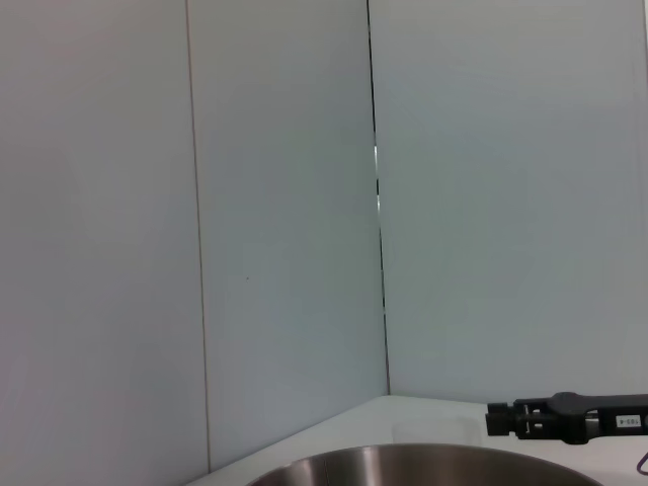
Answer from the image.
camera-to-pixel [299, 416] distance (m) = 0.806
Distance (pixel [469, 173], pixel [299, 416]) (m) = 0.429
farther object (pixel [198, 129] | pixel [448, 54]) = pixel [448, 54]
